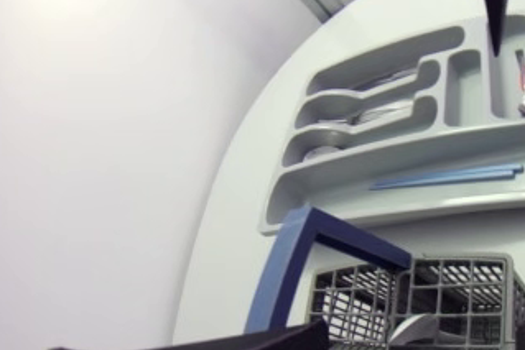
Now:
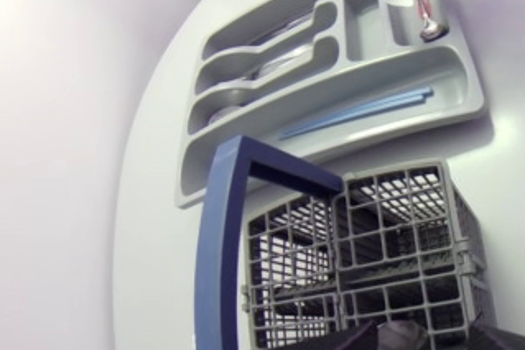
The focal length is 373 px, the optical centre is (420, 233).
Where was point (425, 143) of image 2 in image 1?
[507, 221]
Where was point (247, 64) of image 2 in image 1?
[349, 108]
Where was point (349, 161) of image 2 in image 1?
[430, 227]
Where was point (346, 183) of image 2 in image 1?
[414, 261]
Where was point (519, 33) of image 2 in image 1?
out of view
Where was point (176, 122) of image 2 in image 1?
[273, 151]
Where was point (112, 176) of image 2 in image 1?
[205, 184]
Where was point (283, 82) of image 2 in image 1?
[380, 134]
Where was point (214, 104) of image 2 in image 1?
[312, 141]
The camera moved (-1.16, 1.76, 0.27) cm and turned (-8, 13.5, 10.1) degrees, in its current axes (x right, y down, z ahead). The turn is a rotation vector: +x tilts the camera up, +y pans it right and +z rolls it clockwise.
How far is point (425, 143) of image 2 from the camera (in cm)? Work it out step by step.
Same point in image 1: (507, 221)
Lens distortion: small
With the camera's turn undone = (507, 221) rotated by (8, -13.5, -10.1) degrees = (411, 162)
Shift in y = 162 − 143 = 19 px
Pixels from centre = 162 − 233 = -71 px
Depth = (focal length × move down − pixels from centre × move ahead) ÷ shift = (373 × 1.76 − (-71) × 0.27) ÷ 19 = (656.48 − (-19.17)) ÷ 19 = 675.65 ÷ 19 = 35.6 cm
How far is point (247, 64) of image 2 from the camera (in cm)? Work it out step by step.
Same point in image 1: (349, 108)
Lens distortion: too large to triangulate
Estimated depth ≈ 43.9 cm
